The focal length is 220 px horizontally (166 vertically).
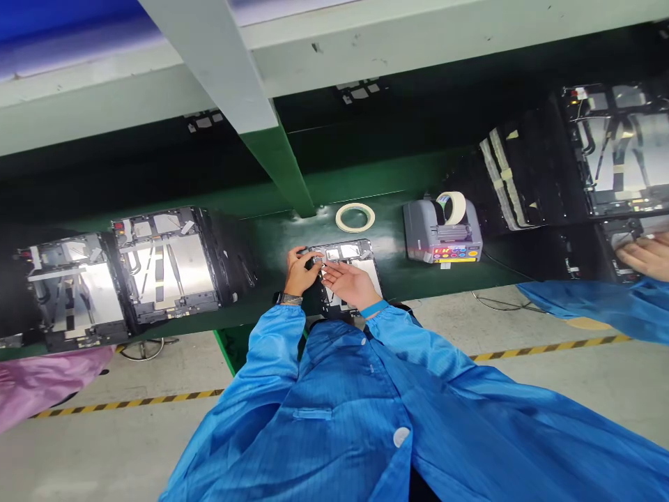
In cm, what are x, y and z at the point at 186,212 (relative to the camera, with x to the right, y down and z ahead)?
(-25.6, -8.9, 36.4)

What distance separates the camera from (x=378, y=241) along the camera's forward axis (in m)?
0.595

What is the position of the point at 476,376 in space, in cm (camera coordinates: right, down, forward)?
(20.5, 24.2, 32.6)

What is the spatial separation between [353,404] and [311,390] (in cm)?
7.8

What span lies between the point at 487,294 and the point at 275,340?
1388 millimetres

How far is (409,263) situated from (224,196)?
0.615 metres

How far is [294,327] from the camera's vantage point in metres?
0.420

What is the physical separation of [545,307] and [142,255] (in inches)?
52.45

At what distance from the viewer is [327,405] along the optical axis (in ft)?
0.838

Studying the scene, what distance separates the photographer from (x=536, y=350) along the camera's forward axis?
1.428 meters

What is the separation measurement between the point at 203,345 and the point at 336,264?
141.4cm

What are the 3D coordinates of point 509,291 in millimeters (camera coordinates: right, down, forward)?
(1032, 321, 1348)

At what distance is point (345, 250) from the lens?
0.545m

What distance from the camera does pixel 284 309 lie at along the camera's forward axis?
43.7 cm

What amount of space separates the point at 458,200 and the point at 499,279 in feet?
1.105

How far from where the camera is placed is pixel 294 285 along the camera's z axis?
479 mm

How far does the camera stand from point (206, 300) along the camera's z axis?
354mm

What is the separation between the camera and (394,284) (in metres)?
0.590
